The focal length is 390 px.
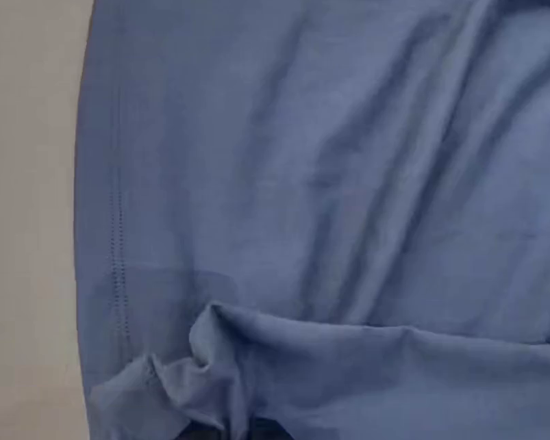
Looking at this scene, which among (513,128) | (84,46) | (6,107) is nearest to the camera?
(6,107)

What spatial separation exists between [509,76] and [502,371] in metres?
0.179

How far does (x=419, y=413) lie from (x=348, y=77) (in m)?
0.173

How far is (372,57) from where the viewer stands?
0.205 m

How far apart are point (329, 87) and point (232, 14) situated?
0.073m

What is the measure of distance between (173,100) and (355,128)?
9.0cm

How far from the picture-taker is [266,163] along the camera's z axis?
180 mm

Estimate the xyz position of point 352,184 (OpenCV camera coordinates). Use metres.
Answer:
(0.037, -0.017, 0.185)

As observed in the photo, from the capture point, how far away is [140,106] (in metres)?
0.176

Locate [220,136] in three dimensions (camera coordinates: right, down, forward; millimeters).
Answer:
(-25, -39, 179)

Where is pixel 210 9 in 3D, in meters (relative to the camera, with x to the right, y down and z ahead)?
(-0.034, -0.124, 0.205)

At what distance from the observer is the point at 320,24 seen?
211 mm

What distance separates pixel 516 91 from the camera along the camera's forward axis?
21.5 centimetres

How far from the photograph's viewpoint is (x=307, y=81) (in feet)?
0.638

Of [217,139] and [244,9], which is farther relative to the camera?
[244,9]

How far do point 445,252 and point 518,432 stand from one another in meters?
0.115

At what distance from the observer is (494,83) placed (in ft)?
0.701

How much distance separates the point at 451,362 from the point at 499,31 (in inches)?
9.06

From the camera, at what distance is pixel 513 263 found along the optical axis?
0.193 m

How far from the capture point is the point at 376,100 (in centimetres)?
19.6

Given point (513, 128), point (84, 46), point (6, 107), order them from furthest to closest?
point (513, 128), point (84, 46), point (6, 107)

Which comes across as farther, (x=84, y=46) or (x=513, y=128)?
(x=513, y=128)
